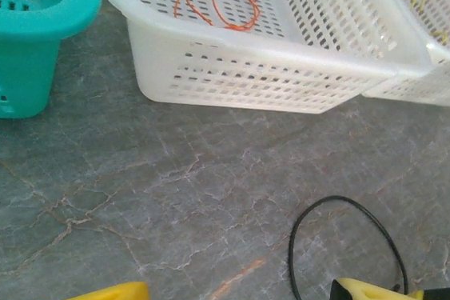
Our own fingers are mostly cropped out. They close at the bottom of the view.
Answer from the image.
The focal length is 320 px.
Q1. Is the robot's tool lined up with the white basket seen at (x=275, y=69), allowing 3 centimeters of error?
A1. no

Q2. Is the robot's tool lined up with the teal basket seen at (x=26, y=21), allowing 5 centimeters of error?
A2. no

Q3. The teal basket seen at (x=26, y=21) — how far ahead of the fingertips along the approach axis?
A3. 64 millimeters.

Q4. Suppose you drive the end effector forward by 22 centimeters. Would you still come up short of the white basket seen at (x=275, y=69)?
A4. no

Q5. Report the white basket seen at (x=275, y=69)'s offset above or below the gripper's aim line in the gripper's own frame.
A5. Up: 46 millimeters.

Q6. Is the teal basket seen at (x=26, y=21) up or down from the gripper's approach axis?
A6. Up.

